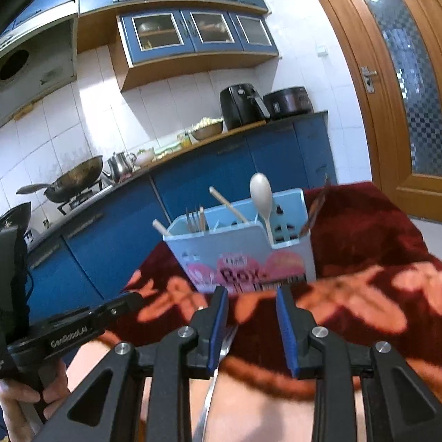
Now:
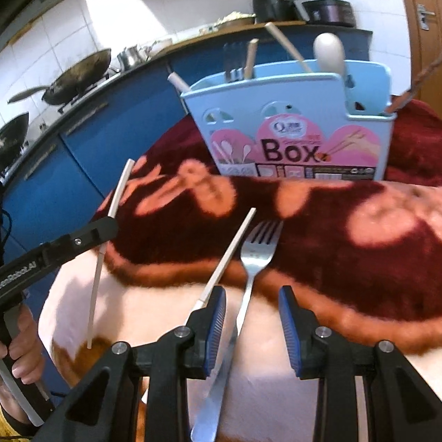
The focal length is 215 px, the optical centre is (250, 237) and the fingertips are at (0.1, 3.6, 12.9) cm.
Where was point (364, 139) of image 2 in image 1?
[289, 258]
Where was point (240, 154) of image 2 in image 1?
[208, 278]
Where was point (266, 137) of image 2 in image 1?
[223, 268]
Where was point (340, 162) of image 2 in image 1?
[276, 275]
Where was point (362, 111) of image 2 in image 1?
[293, 229]
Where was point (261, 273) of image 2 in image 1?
[224, 359]
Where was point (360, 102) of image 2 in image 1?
[289, 223]
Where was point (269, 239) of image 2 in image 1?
[228, 338]
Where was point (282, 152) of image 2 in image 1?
[235, 277]
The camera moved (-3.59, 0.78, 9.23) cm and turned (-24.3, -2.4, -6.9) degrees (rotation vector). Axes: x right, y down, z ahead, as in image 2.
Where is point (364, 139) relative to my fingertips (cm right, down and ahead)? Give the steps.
Same point in image 1: (289, 258)
Lens distortion: too large to triangulate
Depth by eye ≈ 14.7 cm
Right of the camera ≈ 9.5 cm
Down from the camera ≈ -8.2 cm
Offset = (right, down, depth) - fingertips = (9.5, -8.2, 14.7) - (0.1, 3.6, 12.9) = (9.4, -11.8, 1.8) cm
If I closed now, would that point be between the fingertips? no
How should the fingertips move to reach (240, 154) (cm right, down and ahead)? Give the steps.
Same point in image 1: (208, 278)
Lens distortion: too large to triangulate
Depth by eye ≈ 20.2 cm
Right of the camera ≈ -1.1 cm
Down from the camera ≈ -8.3 cm
Offset = (right, down, depth) - fingertips = (-1.1, -8.3, 20.2) - (0.1, 3.6, 12.9) = (-1.2, -11.9, 7.3) cm
If I closed now, would that point be between the fingertips? no
